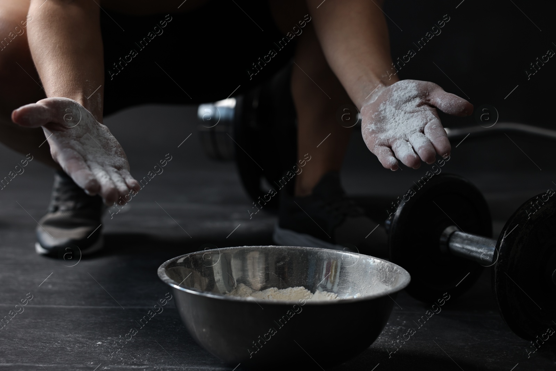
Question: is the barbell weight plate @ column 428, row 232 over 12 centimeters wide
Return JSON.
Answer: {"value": true}

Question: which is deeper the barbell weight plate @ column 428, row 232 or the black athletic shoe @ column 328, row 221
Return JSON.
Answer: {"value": "black athletic shoe"}

